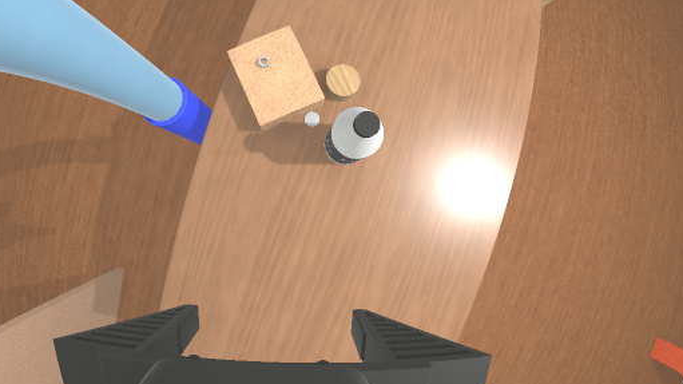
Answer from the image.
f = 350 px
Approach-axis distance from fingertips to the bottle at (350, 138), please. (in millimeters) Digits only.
274

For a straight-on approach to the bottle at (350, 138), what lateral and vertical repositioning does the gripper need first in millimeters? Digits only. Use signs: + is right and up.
(74, 120)

